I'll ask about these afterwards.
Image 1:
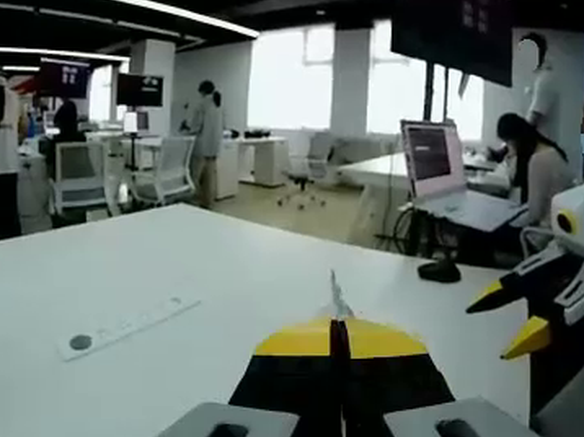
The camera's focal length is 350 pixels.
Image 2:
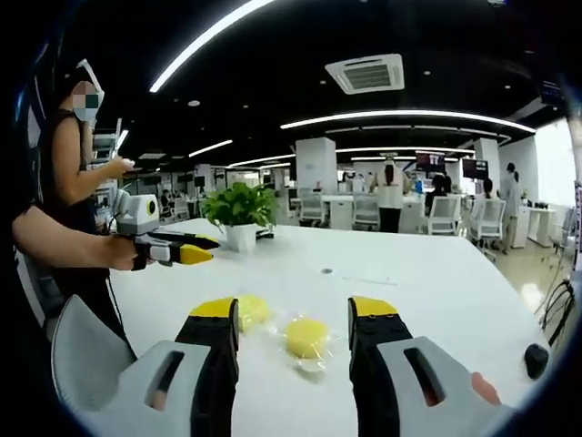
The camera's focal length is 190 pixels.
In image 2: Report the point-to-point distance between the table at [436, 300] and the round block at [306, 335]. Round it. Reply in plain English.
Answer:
Roughly 0.4 meters.
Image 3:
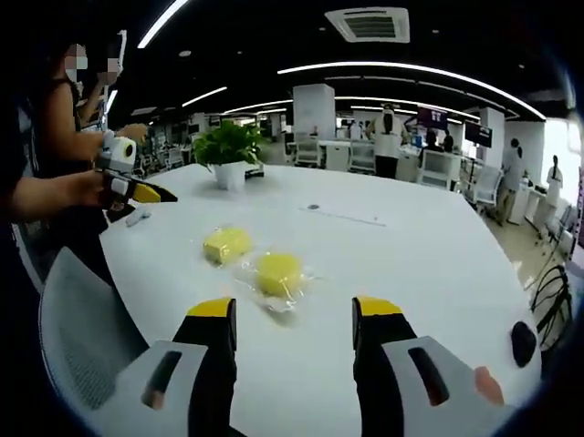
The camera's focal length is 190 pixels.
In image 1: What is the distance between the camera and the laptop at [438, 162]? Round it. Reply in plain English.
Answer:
I'd estimate 1.0 meters.
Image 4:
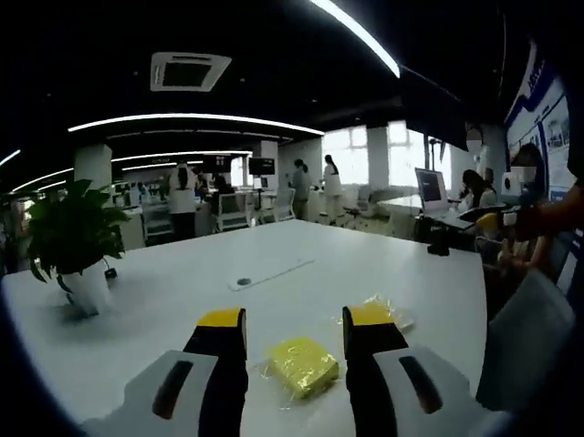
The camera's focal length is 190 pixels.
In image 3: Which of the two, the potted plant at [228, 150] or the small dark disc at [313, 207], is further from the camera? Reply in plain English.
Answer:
I'd go with the potted plant.
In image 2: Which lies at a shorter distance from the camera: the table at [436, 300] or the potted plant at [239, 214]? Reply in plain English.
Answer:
The table is closer to the camera.
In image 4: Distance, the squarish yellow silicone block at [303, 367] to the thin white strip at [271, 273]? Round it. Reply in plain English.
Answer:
Just about 0.4 meters.
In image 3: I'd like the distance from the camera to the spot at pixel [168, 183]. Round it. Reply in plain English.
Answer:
Somewhere near 1.1 meters.
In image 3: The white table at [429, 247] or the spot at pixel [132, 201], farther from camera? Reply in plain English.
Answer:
the spot at pixel [132, 201]
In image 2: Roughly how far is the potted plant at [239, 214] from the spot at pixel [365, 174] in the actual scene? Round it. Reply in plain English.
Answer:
It comes to 5.5 meters.
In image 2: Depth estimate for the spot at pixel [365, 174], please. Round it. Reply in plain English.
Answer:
Somewhere near 5.6 meters.
